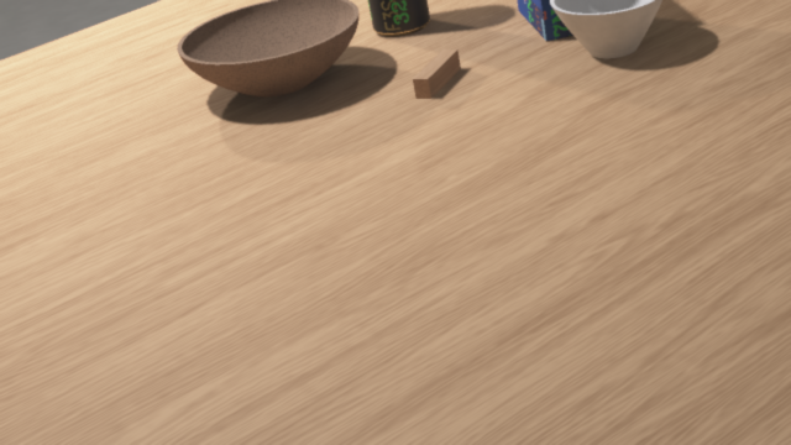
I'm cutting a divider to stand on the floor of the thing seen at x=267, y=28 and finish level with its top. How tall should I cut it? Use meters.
0.04 m
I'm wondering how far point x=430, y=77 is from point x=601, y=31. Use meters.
0.14 m
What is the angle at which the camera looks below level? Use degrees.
27 deg
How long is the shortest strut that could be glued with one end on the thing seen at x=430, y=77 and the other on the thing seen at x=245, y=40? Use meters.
0.07 m
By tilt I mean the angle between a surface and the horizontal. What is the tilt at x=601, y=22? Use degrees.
64 deg
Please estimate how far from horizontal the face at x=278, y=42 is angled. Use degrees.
40 deg
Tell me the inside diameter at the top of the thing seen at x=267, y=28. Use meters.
0.15 m
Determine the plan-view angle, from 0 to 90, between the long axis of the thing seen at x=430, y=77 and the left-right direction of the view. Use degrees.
64 deg
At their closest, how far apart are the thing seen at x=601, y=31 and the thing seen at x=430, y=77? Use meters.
0.08 m
